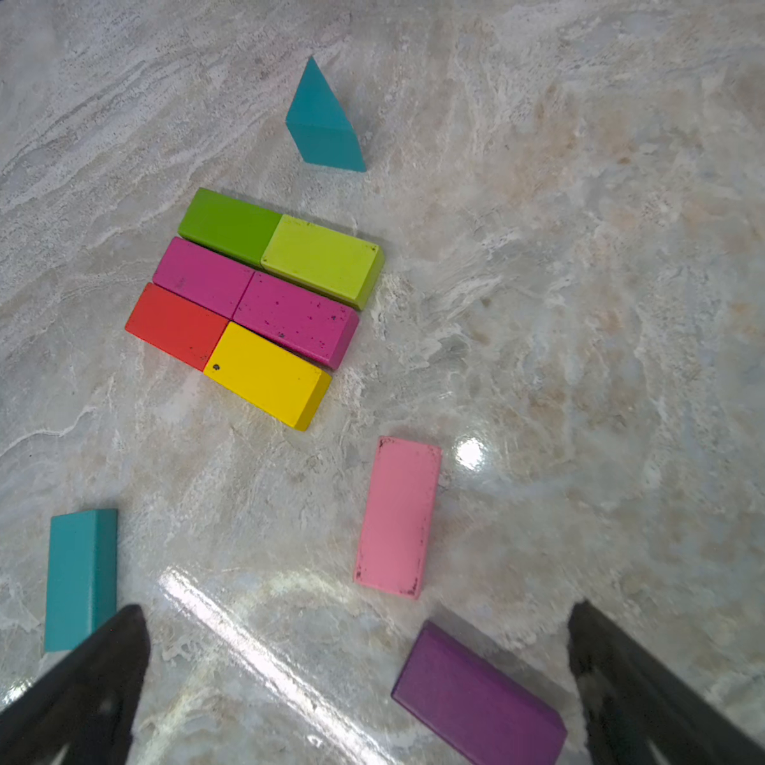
Which is closer, the teal block near (83, 532) or the pink block near (393, 543), to the gripper fingertips?
A) the teal block B) the pink block
Answer:
B)
Report the purple block near (500, 726)'s offset above or below the gripper's aim line in the gripper's frame.
A) down 9cm B) up 9cm
Answer:
A)
What's the approach distance from the fingertips to the purple block near (500, 726)? A rough figure will do.
Answer:
3cm
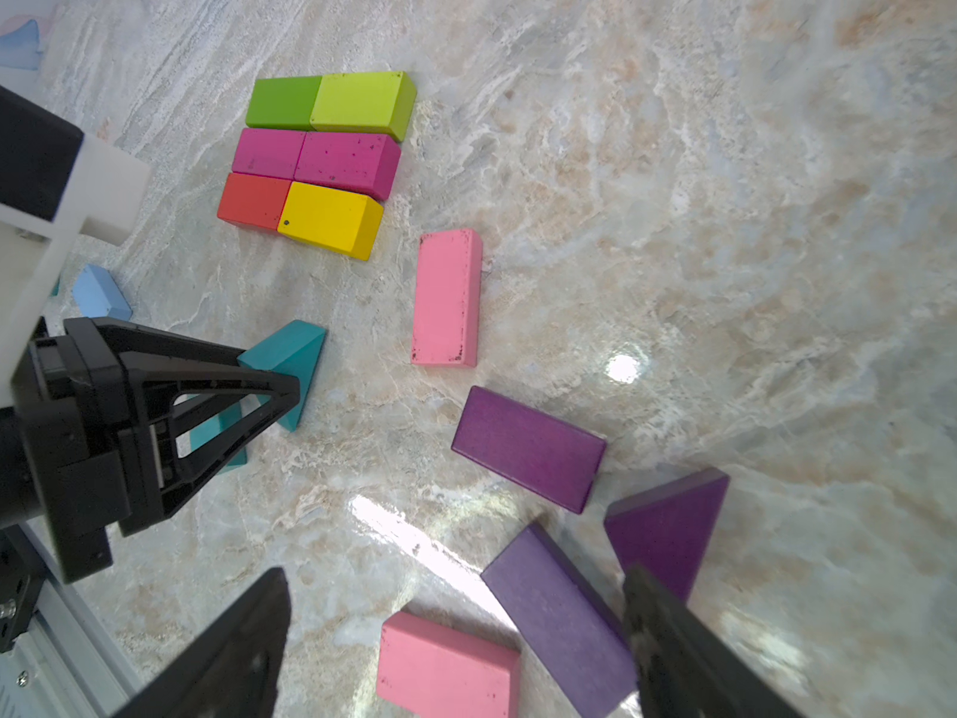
Which is closer, the light blue block near (98, 297) or the teal block near (286, 352), to the gripper fingertips?
A) the teal block B) the light blue block
Answer:
A)
Report the pink block near (445, 674)'s offset above or below the gripper's aim line in the gripper's frame.
A) down 9cm B) up 9cm
Answer:
A)
What's the approach distance from the fingertips to the purple block near (541, 452)?
A) 7cm B) 12cm C) 23cm
Answer:
A)
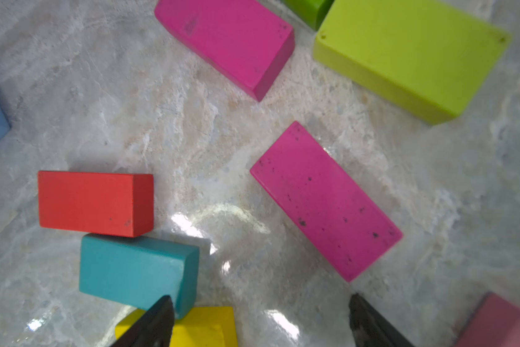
Which is closer, the green block near (313, 16) or the yellow block near (204, 345), to the gripper fingertips?
A) the green block B) the yellow block
Answer:
B)
Report the speckled magenta block near (351, 231)'s offset above or below the gripper's aim line in the gripper's frame.
A) down 3cm B) up 3cm
Answer:
B)
